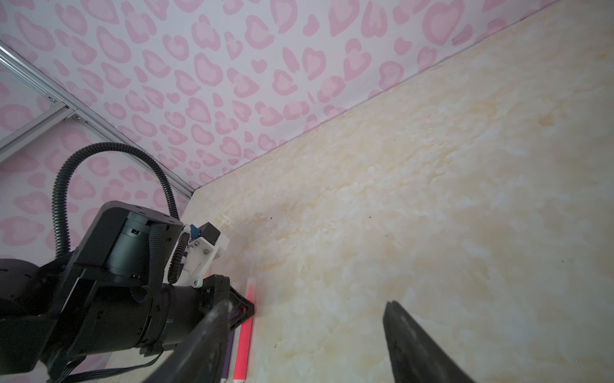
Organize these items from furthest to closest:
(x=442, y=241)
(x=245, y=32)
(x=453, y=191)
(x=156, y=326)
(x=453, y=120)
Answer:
(x=245, y=32), (x=453, y=120), (x=453, y=191), (x=442, y=241), (x=156, y=326)

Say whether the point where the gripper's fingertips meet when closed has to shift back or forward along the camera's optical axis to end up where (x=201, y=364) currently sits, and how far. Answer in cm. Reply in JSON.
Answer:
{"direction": "back", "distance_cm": 2.4}

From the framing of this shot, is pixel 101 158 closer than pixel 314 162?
No

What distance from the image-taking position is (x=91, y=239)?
0.181 m

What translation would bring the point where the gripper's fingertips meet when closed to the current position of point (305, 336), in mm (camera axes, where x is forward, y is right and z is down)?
(184, 1, 124)

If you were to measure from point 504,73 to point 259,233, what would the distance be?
0.504 m

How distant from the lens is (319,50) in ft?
1.599

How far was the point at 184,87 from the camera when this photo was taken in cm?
57.1

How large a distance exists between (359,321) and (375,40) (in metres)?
0.506

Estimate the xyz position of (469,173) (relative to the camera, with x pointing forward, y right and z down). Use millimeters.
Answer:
(285, 220, -23)

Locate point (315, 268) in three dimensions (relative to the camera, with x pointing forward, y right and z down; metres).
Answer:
(0.328, 0.017, 0.109)

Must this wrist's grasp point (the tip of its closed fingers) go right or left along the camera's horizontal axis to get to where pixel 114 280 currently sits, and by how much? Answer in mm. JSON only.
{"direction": "left", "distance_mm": 168}

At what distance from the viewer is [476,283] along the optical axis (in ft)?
0.713

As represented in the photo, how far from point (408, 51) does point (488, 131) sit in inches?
10.70

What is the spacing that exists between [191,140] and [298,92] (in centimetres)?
38.7

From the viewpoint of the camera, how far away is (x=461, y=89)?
1.234ft

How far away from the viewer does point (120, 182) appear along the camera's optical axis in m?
0.677

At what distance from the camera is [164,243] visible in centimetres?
21.0

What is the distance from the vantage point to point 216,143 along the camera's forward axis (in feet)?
2.265

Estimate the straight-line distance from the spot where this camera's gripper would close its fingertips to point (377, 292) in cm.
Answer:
20.0

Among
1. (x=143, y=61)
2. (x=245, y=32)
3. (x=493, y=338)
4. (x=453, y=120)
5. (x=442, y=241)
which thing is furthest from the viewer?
(x=143, y=61)

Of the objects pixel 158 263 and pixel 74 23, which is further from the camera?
pixel 74 23

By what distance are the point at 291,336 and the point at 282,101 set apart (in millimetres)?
502

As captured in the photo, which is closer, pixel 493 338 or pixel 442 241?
pixel 493 338

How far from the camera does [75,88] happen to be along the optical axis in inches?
23.35

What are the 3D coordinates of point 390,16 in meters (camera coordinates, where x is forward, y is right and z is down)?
(0.435, 0.175, -0.335)

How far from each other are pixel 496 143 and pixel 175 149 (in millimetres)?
821
